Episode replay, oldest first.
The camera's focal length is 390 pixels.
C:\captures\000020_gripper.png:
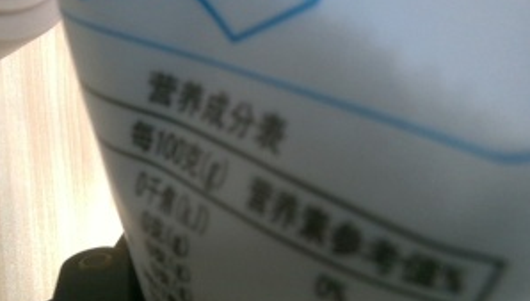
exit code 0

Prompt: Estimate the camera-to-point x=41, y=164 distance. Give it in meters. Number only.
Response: 0.169

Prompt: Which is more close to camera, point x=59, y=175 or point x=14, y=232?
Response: point x=14, y=232

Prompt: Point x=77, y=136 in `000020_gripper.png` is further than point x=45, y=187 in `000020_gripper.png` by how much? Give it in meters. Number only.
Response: 0.028

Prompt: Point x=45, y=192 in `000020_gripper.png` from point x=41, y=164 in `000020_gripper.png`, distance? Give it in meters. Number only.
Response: 0.013

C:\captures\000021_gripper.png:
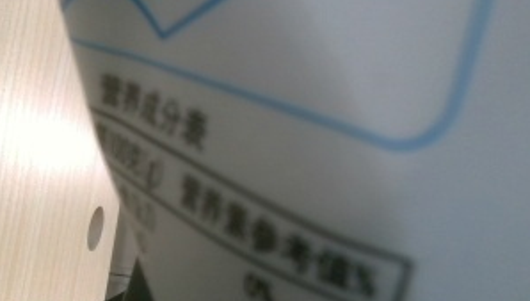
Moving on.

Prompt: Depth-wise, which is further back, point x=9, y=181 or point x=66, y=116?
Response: point x=66, y=116

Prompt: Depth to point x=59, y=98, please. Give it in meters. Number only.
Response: 0.295

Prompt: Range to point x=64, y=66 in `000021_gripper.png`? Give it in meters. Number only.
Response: 0.298

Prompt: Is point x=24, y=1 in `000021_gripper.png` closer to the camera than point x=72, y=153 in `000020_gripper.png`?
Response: no

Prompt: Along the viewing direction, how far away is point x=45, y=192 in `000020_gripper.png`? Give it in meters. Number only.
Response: 0.166

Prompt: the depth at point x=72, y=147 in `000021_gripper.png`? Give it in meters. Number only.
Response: 0.330

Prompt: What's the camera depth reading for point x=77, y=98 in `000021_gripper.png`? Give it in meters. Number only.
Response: 0.330

